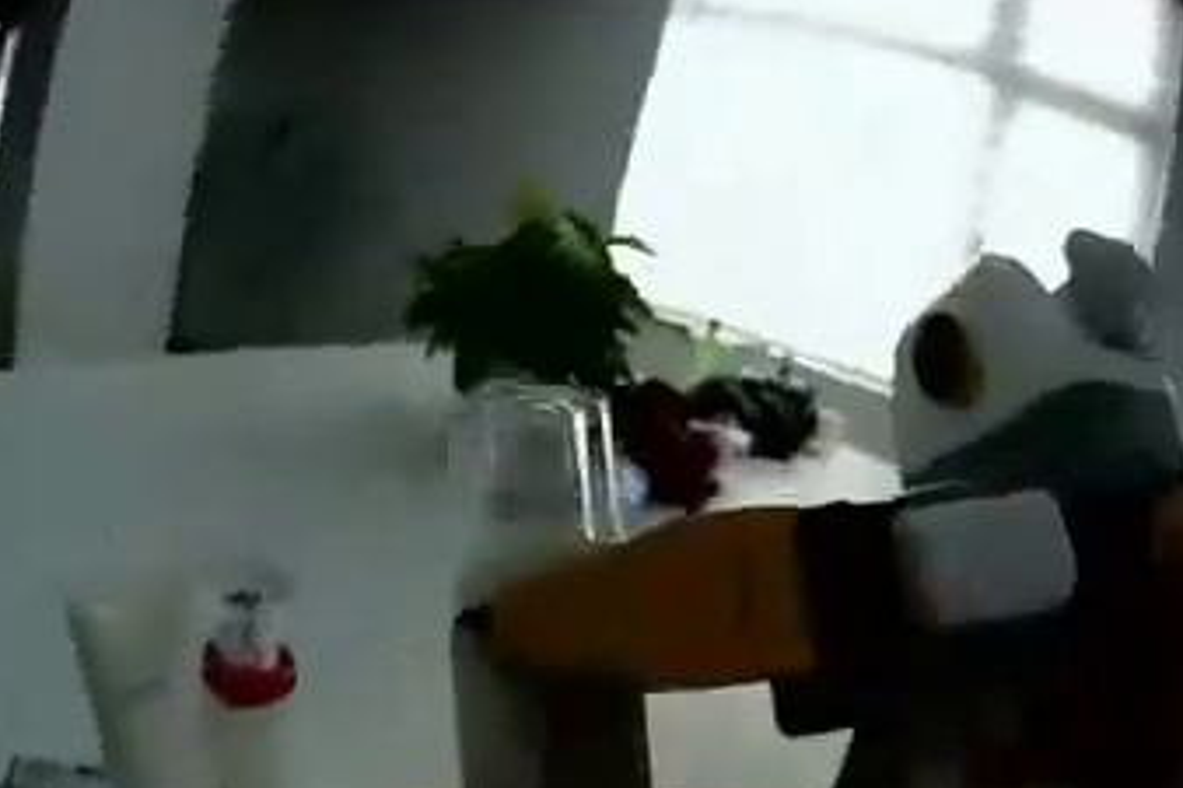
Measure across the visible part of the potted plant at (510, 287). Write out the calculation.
True size ≈ 32.0 cm
Edge pixels: (414, 287), (635, 287)
Apparent size = 635 - 414 = 221 px
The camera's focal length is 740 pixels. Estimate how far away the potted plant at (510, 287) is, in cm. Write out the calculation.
Distance = focal length · true size / apparent size = 740 · 32.0 / 221 = 107.1 cm
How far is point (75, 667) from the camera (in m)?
0.42
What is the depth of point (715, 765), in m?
0.50
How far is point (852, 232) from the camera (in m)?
2.03
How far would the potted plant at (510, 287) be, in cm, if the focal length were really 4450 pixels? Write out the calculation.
Distance = focal length · true size / apparent size = 4450 · 32.0 / 221 = 644.3 cm
